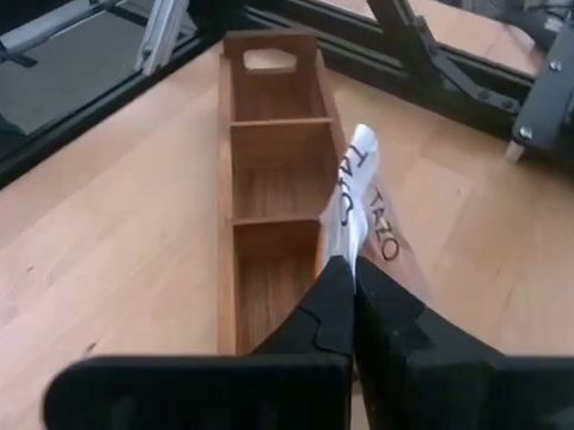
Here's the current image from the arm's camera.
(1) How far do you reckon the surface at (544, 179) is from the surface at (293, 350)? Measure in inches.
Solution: ~12.0 in
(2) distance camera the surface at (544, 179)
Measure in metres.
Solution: Close to 0.286 m.
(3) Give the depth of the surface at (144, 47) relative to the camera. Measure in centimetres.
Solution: 35.8 cm from the camera.
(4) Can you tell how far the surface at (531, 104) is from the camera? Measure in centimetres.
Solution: The depth is 29.8 cm.
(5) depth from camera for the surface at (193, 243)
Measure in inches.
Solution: 10.0 in.
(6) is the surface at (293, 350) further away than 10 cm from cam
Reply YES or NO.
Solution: NO
